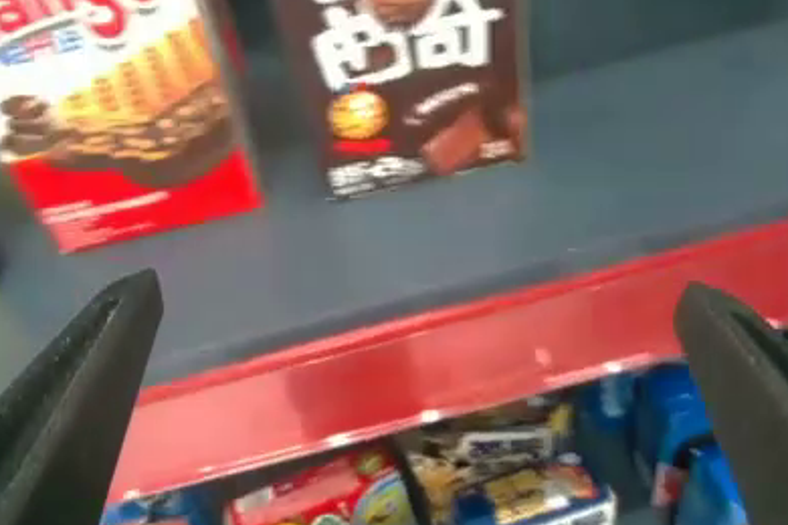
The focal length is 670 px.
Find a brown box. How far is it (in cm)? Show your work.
Position in the image: (403, 33)
Edges: (300, 81), (524, 81)
Apparent size = 524 - 300 = 224 px
Real size ≈ 9.1 cm
Depth = focal length × real size / apparent size = 670 × 9.1 / 224 = 27.2 cm
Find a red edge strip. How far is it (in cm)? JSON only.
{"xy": [431, 366], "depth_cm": 25.0}
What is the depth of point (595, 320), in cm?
25.0
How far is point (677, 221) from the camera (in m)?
0.25
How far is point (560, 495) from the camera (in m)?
0.46
